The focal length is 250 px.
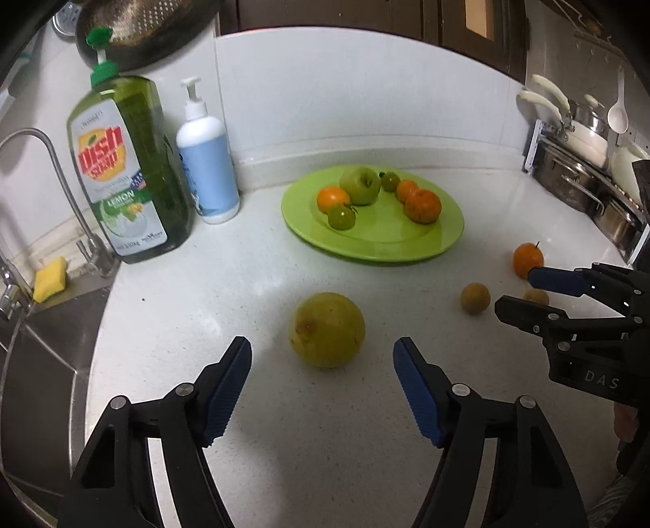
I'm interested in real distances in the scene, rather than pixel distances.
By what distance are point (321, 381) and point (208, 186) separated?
0.241 meters

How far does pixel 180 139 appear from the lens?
0.698ft

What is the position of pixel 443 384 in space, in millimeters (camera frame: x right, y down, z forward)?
(43, 38, 75)

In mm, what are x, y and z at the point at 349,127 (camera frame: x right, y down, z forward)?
(44, -236, 346)

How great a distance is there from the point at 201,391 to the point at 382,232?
238 mm

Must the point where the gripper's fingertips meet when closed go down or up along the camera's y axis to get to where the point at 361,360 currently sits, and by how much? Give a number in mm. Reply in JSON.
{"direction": "down", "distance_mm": 25}

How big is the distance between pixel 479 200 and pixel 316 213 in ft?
0.906

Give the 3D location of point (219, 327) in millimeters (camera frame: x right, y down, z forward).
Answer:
(-85, 43, 191)

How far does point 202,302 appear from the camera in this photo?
0.210 metres

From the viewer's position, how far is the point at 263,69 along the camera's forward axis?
0.247m

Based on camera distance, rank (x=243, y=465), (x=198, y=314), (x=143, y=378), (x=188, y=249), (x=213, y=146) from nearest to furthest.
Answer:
1. (x=243, y=465)
2. (x=143, y=378)
3. (x=198, y=314)
4. (x=213, y=146)
5. (x=188, y=249)

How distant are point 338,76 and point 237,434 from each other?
1.412 feet

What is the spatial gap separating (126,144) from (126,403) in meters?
0.233

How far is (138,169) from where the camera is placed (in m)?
0.184

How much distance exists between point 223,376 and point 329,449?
91 mm

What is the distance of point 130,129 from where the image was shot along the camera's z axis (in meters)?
0.155

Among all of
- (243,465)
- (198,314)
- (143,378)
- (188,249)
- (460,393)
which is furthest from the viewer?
(188,249)

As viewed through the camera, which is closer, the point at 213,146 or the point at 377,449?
the point at 377,449

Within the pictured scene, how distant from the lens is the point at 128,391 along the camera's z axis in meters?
0.143

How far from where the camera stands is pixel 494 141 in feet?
1.386

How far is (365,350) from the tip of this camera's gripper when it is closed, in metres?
0.058

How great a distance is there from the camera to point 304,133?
33.5 cm

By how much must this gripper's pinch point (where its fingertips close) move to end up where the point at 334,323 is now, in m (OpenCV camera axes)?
(0.007, -0.008, 0.009)

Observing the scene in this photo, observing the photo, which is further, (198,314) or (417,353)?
(198,314)

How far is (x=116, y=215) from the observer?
199mm

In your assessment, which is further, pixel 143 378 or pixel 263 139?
pixel 263 139

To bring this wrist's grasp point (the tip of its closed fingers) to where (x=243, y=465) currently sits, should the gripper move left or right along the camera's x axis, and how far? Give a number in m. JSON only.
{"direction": "left", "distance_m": 0.049}
